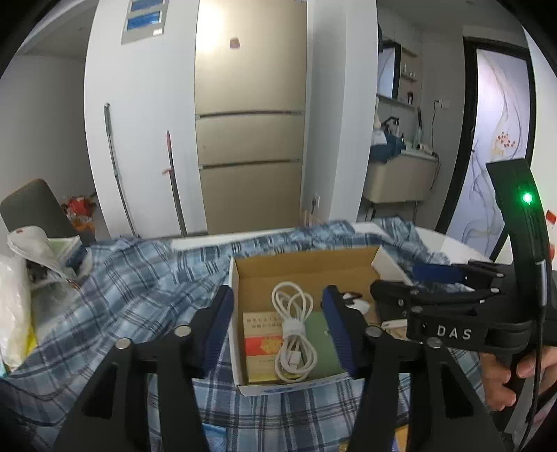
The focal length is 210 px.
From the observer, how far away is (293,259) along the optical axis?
1.029ft

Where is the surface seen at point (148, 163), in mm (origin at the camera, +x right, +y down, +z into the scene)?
(-925, -504, 1259)

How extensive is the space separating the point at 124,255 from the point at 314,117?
1472mm

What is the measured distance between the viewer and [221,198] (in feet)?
3.448

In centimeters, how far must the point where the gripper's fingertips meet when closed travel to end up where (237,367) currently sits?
9.8

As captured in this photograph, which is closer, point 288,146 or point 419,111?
point 288,146

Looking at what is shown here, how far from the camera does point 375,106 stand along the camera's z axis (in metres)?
1.046

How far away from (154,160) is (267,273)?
1.403 m

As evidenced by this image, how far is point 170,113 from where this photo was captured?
3.687 feet

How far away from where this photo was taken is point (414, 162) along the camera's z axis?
1295 millimetres

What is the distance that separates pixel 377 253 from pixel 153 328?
0.350 meters

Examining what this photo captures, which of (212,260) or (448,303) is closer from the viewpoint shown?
(448,303)

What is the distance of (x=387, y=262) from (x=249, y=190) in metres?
0.867

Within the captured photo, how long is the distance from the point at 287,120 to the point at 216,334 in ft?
3.383

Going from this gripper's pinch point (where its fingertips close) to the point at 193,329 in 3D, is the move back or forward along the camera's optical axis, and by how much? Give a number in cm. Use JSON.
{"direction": "back", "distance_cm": 5.3}

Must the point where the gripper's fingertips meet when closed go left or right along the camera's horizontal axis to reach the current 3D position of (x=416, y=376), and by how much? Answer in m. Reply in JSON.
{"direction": "right", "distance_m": 0.053}

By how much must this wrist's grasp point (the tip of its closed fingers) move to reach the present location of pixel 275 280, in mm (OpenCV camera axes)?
(-5, 33, 185)

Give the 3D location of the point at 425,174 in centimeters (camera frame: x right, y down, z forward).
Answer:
(120.0, -49.2, 139.2)

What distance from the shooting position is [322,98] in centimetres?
119.7

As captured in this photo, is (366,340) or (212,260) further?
(212,260)

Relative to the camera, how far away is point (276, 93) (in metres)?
0.838

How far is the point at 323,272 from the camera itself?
1.090 feet

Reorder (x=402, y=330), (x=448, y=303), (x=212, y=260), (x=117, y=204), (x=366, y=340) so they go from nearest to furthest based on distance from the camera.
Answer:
(x=366, y=340) → (x=448, y=303) → (x=402, y=330) → (x=212, y=260) → (x=117, y=204)

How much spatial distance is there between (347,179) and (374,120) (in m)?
0.444

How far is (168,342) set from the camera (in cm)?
6.6

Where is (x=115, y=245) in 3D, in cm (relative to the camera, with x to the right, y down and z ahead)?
(-28.4, 2.0, 29.2)

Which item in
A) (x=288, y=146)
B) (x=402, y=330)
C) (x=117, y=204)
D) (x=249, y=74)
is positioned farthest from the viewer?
(x=117, y=204)
